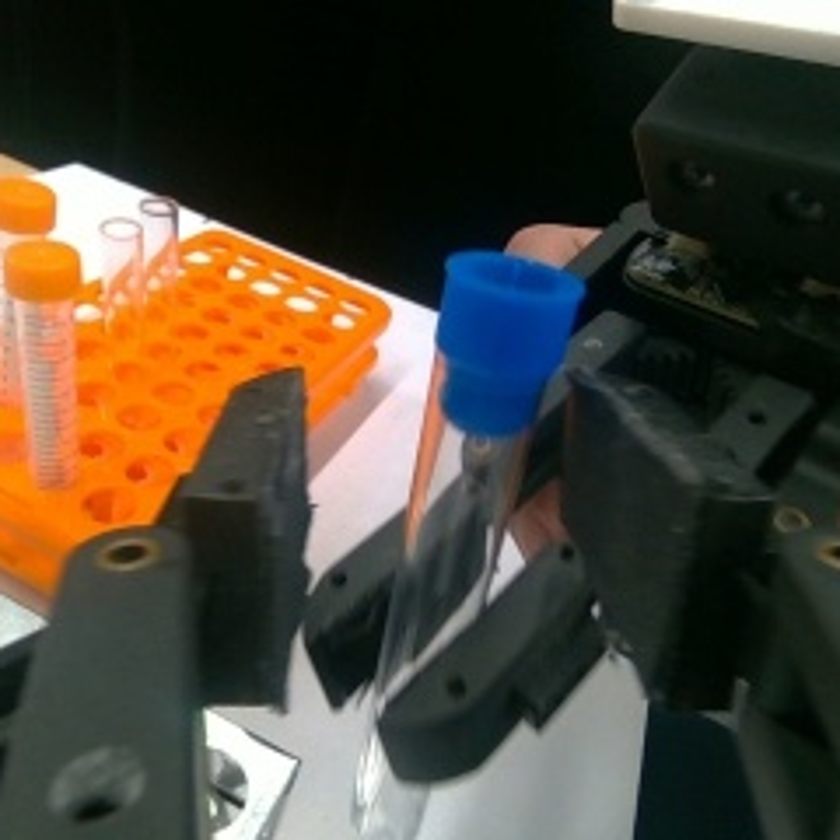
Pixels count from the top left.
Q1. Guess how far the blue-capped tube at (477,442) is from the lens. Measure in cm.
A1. 8.9

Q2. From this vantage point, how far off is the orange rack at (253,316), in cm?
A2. 37.3

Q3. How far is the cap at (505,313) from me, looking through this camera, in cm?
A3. 8.2

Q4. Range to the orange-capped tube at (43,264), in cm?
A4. 21.0

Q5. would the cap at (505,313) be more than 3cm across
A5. No

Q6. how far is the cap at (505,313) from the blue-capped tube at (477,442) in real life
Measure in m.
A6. 0.016

